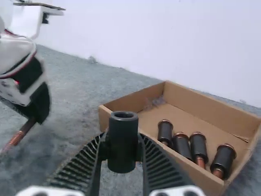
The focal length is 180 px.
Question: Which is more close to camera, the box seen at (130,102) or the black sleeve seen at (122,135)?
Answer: black sleeve

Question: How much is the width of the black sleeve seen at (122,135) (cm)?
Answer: 2.1

